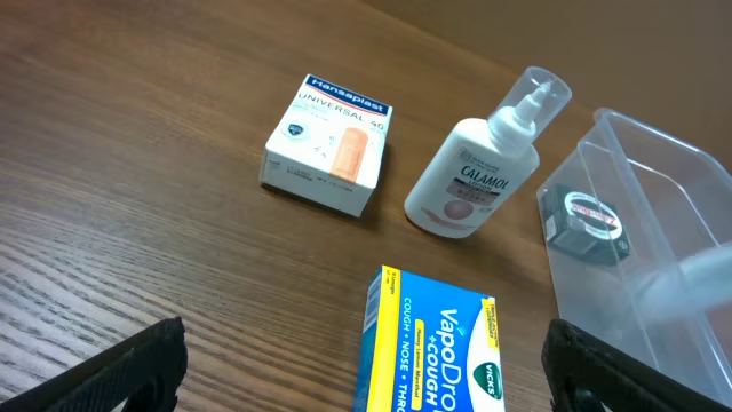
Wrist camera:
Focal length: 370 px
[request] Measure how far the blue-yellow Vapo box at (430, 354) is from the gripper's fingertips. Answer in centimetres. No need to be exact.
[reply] 12
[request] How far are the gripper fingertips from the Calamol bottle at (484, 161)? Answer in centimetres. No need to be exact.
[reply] 17
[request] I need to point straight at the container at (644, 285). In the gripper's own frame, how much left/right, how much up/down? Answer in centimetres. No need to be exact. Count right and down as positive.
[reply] (+17, +7)
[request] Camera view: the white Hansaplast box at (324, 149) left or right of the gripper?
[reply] left
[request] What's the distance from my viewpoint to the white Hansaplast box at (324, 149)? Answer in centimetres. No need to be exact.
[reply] 26
